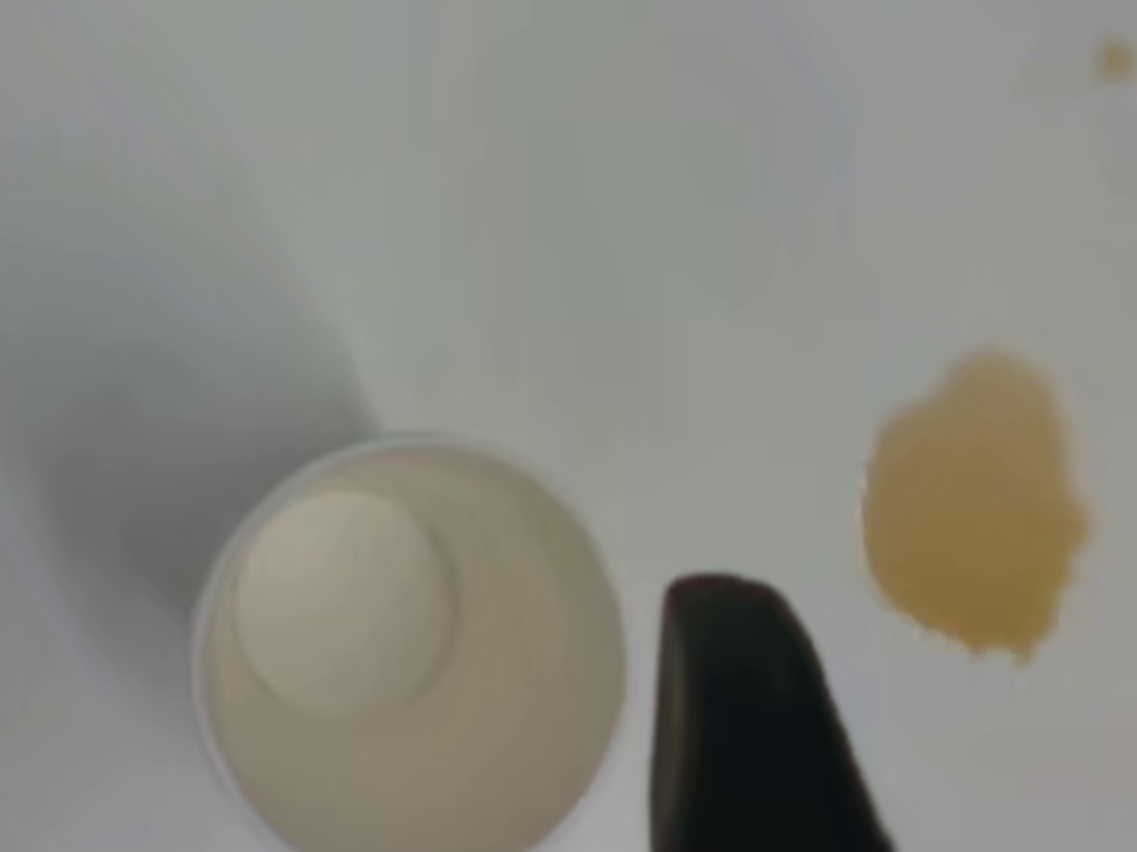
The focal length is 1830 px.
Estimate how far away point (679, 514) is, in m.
0.49
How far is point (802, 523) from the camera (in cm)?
49.1
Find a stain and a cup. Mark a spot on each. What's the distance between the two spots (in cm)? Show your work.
Stain: at (976, 523), depth ≈ 49.8 cm
Cup: at (409, 637), depth ≈ 47.4 cm
Gap in the image plane ≈ 15.6 cm
Depth gap = 49.8 − 47.4 = 2.4 cm
Total distance = √(gap in the image plane² + depth gap²) = √(15.6² + 2.4²) = 15.8 cm
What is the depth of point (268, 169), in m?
0.47
